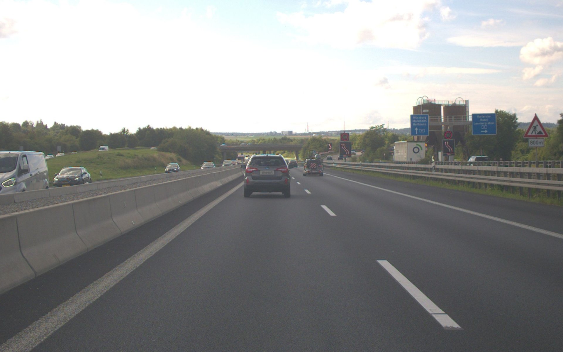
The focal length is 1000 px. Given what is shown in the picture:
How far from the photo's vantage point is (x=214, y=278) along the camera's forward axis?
42.2ft

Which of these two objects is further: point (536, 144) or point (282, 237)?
point (536, 144)

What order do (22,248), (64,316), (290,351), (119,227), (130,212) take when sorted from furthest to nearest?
(130,212) → (119,227) → (22,248) → (64,316) → (290,351)

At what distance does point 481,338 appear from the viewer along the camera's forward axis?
852 centimetres

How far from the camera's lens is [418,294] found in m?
11.3

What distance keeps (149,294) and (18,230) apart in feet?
7.12

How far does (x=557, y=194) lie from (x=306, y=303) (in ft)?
88.1

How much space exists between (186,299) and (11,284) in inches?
80.2

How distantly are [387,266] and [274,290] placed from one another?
2.98m

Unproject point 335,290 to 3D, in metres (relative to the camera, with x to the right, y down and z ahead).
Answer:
(0.64, 1.36, 11.69)

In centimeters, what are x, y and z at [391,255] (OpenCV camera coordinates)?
(178, 130, 1592)

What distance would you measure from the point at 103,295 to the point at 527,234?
11.1 meters

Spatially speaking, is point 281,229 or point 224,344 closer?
point 224,344

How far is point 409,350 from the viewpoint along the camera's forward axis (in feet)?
26.3

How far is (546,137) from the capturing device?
45765mm

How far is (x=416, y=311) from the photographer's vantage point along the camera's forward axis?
33.1 feet

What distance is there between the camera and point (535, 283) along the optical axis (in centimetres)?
1218

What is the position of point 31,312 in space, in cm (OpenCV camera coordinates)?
(-246, 138, 996)

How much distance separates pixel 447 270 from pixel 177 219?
38.7 ft

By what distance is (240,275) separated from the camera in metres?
13.2

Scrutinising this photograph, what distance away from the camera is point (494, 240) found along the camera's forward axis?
18.4 m

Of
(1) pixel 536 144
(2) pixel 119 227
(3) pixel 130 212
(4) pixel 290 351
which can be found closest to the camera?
(4) pixel 290 351

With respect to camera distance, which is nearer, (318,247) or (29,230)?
(29,230)
